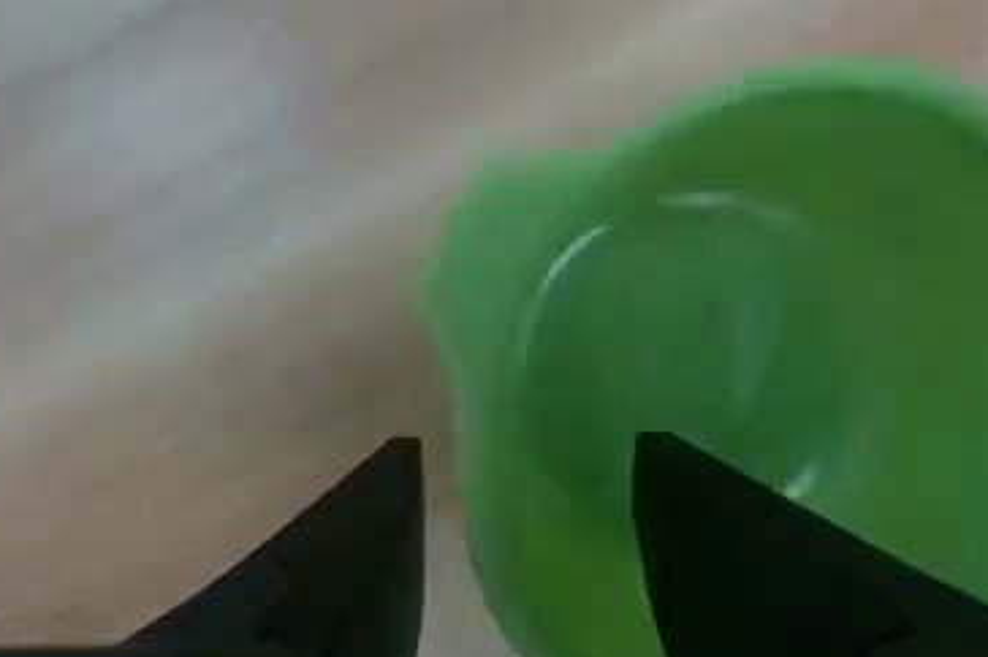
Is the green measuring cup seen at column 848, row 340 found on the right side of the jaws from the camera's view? Yes
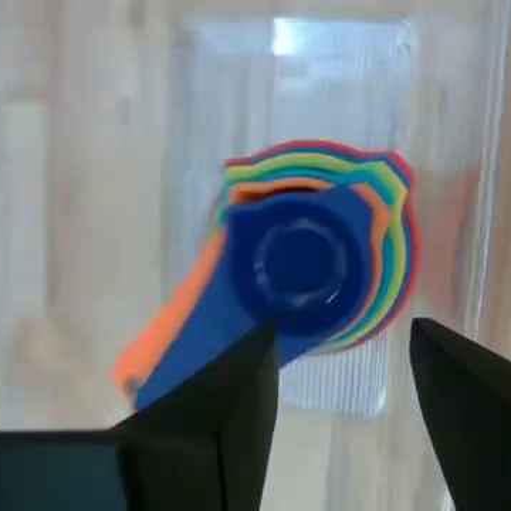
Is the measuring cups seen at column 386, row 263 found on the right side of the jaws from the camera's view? Yes
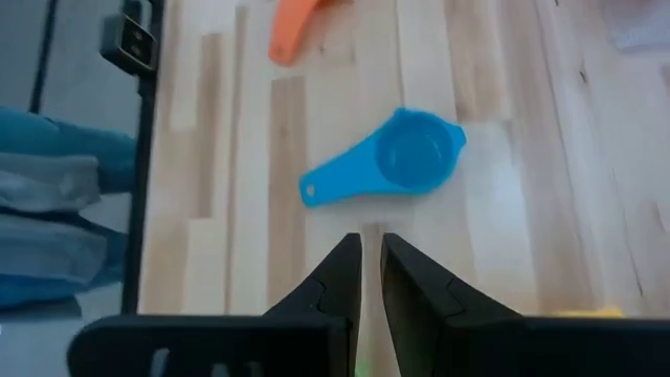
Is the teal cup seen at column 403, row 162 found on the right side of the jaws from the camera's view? Yes
